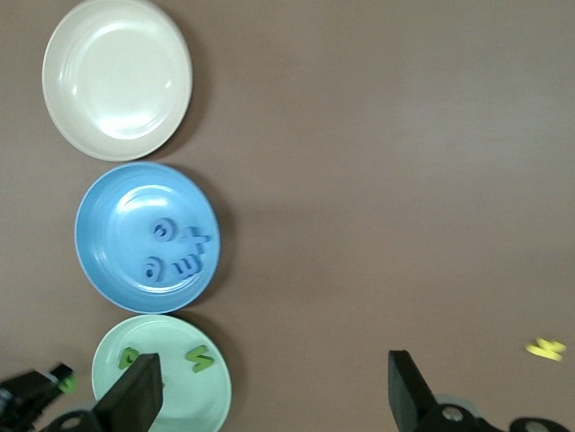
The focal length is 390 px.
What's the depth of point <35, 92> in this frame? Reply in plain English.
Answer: Point <35, 92> sits about 52.9 cm away.
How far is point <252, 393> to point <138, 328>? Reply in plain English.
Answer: Looks like 17.8 cm.
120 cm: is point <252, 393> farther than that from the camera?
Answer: nope
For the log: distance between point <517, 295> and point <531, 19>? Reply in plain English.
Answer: I get 31.7 cm.
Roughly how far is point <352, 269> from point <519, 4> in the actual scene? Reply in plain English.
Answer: 35.7 cm
